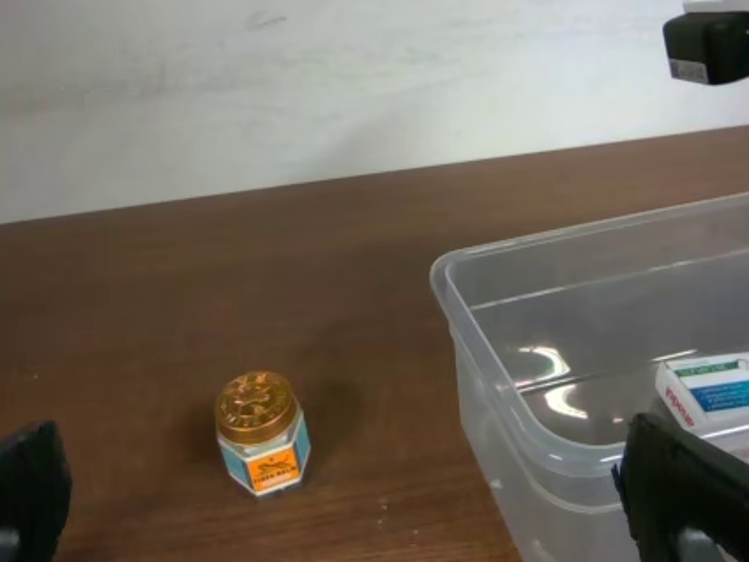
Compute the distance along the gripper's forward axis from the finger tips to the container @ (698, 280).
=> About 20.3 centimeters.
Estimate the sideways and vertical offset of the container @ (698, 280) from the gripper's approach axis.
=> It's 19.2 centimeters to the right and 8.3 centimeters down.
